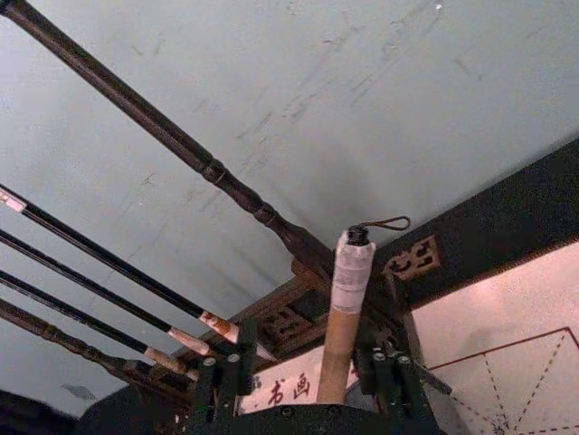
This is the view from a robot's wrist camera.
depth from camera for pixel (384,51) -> The depth is 0.259 metres.
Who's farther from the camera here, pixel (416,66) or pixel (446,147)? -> Pixel (446,147) is further away.
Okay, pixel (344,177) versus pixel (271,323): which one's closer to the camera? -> Pixel (271,323), it seems.
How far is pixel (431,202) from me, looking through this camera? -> 0.342 metres from the camera.
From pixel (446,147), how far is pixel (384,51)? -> I'd say 0.100 metres.
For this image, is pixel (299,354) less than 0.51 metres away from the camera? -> yep
